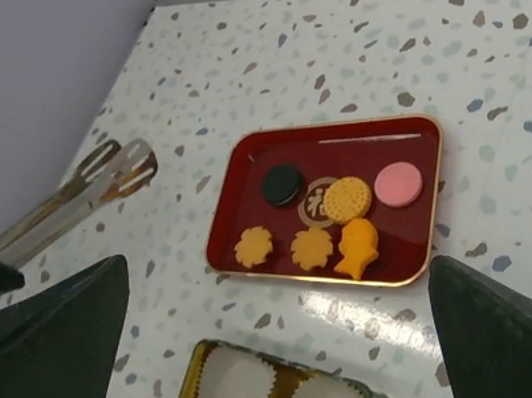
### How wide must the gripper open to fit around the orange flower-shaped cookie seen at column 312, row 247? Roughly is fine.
approximately 40 millimetres

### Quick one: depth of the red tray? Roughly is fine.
approximately 545 millimetres

